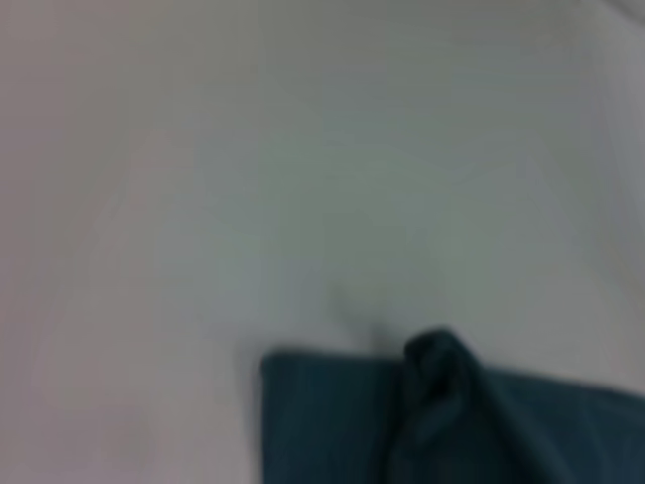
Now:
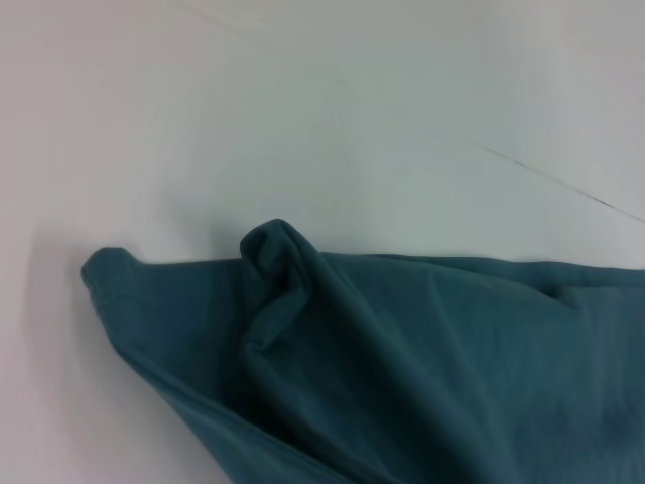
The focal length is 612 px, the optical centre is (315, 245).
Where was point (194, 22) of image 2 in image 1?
[361, 154]
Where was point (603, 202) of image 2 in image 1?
out of view
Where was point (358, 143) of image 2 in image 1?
[499, 272]
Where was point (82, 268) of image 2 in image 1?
[261, 361]
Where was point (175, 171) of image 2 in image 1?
[341, 282]
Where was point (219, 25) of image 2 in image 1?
[381, 158]
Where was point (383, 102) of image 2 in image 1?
[521, 236]
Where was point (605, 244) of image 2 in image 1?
out of view
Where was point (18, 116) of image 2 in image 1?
[223, 222]
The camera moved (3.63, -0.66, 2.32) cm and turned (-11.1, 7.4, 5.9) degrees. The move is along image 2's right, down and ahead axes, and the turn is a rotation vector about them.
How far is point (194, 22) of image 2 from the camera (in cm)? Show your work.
In image 1: (361, 154)
Lens distortion: small
Corrected for the turn = (361, 154) rotated by (11.1, -7.4, -5.9) degrees = (266, 27)
Disparity in x = 266 - 194 = 72 px
Pixels from centre = 266 - 315 = -49 px
Depth = (focal length * move right - pixels from centre * move ahead) / disparity = (612 * 3.63 - (-49) * 2.32) / 72 = (2221.56 - (-113.68)) / 72 = 2335.24 / 72 = 32.4 cm
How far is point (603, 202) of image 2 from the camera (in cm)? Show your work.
In image 1: out of view, so can't triangulate
Estimated depth ≈ 54.8 cm
